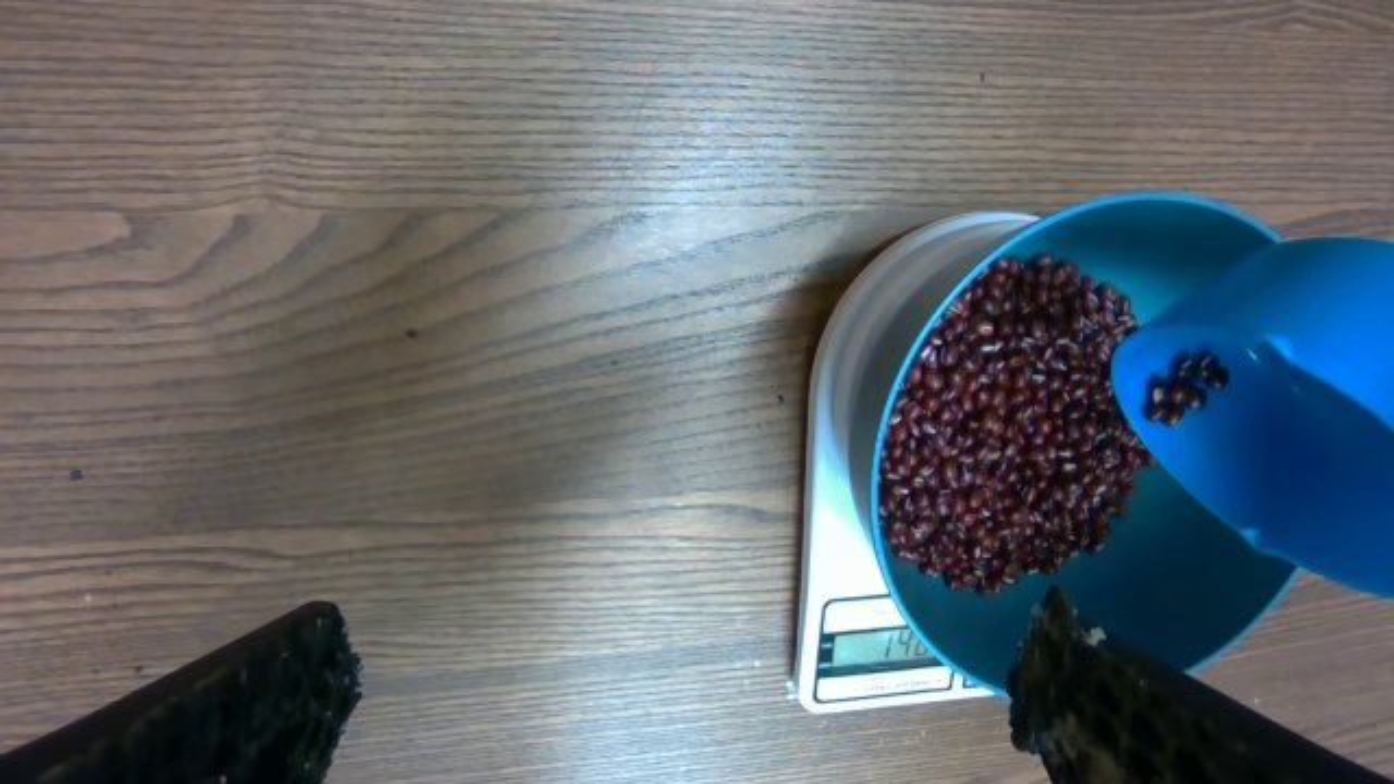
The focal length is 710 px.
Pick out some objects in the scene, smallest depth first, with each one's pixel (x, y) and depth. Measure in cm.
- blue scoop: [1297, 454]; 17.3 cm
- blue bowl: [1172, 580]; 26.5 cm
- white digital kitchen scale: [854, 647]; 31.4 cm

